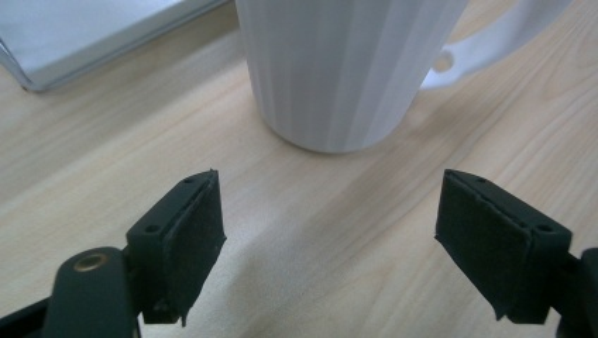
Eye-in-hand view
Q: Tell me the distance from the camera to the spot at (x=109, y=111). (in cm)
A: 16.2 cm.
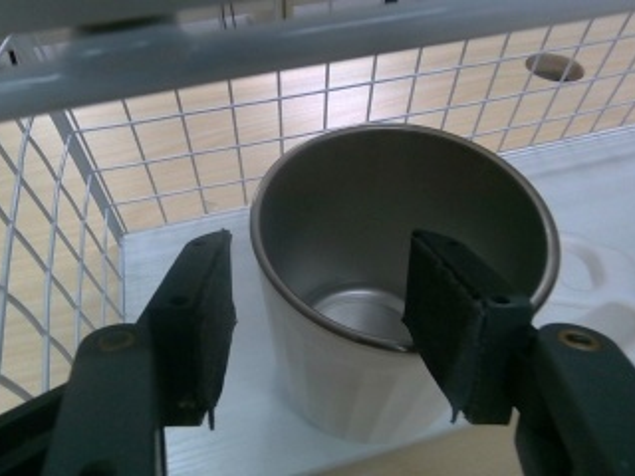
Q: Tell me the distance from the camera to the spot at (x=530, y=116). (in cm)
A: 34.3 cm.
